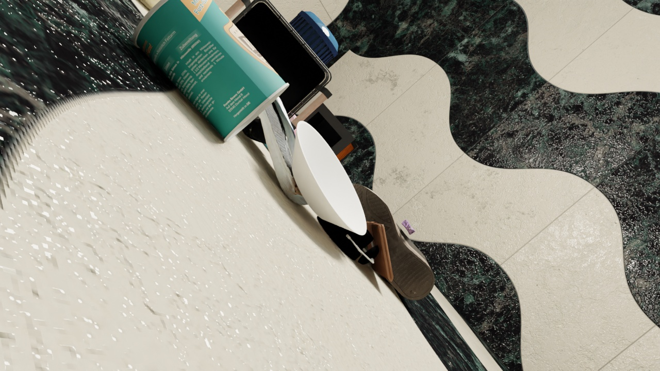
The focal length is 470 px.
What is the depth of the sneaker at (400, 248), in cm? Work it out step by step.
Edge pixels: (355, 184), (424, 298)
Real size across the view ≈ 24.6 cm
Size in pixels = √((424 - 355)² + (298 - 184)²) = 133 px
Distance = focal length · real size / size in pixels = 470 · 24.6 / 133 = 86.9 cm
